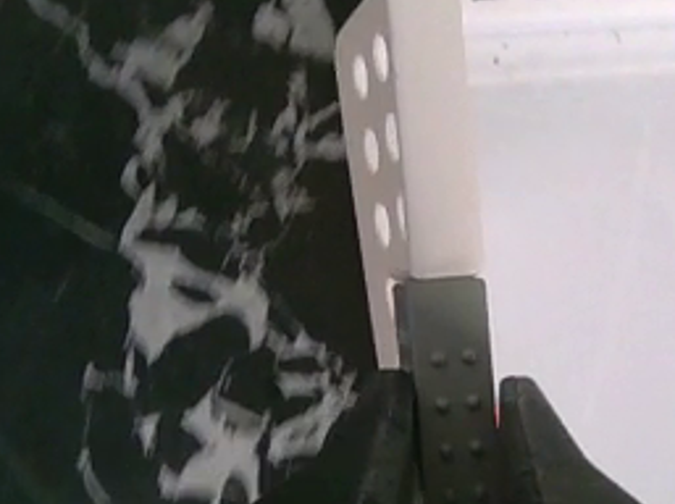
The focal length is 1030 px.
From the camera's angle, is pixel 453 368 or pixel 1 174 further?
pixel 1 174

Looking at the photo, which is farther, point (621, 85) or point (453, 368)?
point (621, 85)

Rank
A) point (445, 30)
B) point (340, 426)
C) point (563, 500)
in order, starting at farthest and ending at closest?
point (445, 30)
point (340, 426)
point (563, 500)

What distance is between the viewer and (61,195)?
0.690 ft

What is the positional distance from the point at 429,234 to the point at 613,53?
0.390ft

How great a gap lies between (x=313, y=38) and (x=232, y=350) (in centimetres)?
6.9

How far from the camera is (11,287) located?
20.7cm

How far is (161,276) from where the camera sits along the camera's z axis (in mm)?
214

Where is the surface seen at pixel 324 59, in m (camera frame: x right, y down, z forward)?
(-0.002, -0.042, 0.227)

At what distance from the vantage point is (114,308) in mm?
211

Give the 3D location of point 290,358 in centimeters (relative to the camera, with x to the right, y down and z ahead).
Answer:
(-0.9, 2.2, 21.9)

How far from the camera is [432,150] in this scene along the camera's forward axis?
0.14 m

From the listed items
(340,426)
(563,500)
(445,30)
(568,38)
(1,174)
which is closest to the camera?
(563,500)

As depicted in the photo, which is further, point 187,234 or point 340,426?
point 187,234

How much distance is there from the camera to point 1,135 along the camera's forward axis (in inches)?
8.20

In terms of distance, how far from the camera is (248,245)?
8.62 inches

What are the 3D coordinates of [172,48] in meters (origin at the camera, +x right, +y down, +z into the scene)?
(-0.034, -0.042, 0.218)

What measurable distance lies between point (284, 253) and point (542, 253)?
0.06 meters

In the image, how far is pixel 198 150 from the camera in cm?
21.8

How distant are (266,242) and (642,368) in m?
0.09

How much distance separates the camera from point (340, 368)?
8.74 inches

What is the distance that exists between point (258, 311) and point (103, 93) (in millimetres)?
54
